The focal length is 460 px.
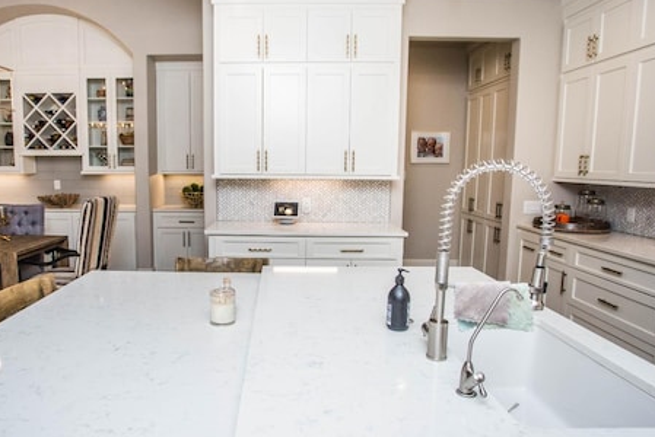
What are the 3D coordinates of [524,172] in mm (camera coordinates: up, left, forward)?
(135, -574, 1439)

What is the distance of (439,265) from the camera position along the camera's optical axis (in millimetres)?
1241

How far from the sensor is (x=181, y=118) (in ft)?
16.0

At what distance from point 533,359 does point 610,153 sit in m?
2.55

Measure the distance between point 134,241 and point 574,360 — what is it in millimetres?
4461

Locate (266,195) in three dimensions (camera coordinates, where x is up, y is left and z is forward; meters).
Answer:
(0.21, 0.58, 4.17)

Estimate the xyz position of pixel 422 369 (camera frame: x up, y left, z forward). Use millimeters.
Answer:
(-382, -233, 1187)

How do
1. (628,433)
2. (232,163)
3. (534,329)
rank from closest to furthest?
(628,433)
(534,329)
(232,163)

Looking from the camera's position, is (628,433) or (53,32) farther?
(53,32)

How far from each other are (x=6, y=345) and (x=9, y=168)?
4706 mm

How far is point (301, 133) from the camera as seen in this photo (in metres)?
3.87

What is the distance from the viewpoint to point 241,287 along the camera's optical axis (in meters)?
2.03

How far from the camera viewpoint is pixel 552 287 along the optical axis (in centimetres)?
370

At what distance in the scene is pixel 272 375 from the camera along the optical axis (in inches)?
43.5

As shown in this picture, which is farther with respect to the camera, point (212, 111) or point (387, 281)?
point (212, 111)

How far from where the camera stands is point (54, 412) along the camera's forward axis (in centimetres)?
96

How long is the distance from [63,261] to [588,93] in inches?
194

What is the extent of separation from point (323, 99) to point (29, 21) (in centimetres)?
365

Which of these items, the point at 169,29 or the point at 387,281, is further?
the point at 169,29

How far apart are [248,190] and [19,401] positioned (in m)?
3.21

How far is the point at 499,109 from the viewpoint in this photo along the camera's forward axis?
479 cm

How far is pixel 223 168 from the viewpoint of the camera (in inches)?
151

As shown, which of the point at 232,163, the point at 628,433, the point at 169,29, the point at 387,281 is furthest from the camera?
the point at 169,29
